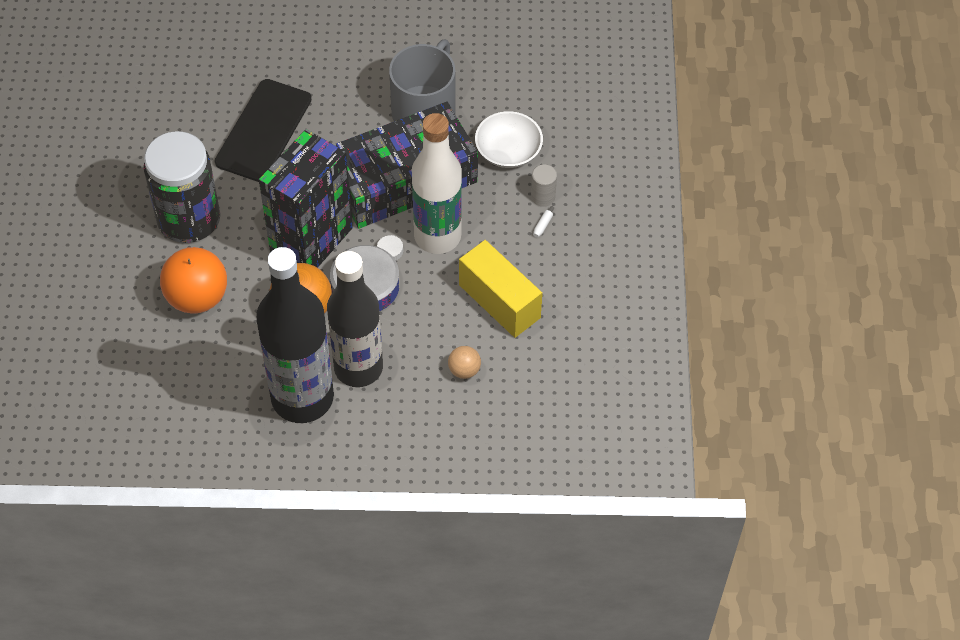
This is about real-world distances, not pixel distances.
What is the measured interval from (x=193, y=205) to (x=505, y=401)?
1.483 ft

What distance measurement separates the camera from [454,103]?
7.992 feet

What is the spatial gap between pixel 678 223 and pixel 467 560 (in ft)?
2.085

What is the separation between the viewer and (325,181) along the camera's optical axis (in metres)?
2.221

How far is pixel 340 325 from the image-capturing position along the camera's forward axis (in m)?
2.132

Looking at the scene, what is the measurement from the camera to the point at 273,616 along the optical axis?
207.7 cm

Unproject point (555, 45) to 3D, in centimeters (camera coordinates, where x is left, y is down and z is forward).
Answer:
(-10.2, -37.2, 252.6)

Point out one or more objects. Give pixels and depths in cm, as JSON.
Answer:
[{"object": "mug", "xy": [421, 79], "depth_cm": 247.1}]

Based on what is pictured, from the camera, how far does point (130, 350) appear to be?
227.3cm

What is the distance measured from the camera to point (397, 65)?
2419mm

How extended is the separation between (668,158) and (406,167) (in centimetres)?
35.1

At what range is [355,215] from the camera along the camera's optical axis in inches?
92.58

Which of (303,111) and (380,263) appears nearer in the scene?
(380,263)

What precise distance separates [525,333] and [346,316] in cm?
26.9

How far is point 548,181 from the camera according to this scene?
2.347m

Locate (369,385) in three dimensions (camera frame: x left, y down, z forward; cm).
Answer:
(13.3, 7.9, 225.1)

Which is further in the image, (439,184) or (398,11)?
(398,11)
